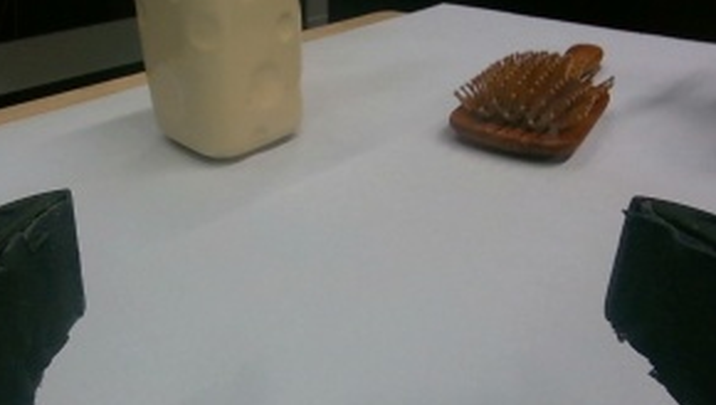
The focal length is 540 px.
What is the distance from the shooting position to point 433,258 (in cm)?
26.0

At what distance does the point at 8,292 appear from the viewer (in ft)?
0.210

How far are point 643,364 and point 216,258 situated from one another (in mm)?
180

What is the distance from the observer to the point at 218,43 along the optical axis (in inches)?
11.53

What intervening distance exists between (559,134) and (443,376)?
0.666 feet

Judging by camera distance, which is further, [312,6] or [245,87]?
[312,6]

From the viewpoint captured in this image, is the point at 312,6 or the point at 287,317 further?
the point at 312,6

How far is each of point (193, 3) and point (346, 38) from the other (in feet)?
1.108

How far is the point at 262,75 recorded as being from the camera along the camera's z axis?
322mm

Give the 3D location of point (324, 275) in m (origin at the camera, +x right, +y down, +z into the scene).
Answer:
(-0.016, 0.033, 0.245)

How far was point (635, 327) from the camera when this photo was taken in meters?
0.091

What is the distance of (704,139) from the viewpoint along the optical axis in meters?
0.381

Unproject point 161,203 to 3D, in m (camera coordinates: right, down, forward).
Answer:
(-0.111, 0.001, 0.293)

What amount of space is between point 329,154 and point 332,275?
12.4 centimetres

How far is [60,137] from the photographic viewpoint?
14.49 inches

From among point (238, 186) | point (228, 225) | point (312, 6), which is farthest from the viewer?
point (312, 6)

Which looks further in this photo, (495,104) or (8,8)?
(8,8)

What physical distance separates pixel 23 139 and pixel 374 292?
0.291 metres

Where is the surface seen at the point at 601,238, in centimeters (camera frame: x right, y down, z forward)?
(11.8, 1.7, 27.8)

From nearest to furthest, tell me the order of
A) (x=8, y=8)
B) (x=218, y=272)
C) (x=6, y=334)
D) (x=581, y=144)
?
1. (x=6, y=334)
2. (x=218, y=272)
3. (x=581, y=144)
4. (x=8, y=8)

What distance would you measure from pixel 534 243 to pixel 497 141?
3.75 inches

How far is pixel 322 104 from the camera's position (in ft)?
1.396

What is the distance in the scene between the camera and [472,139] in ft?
1.222
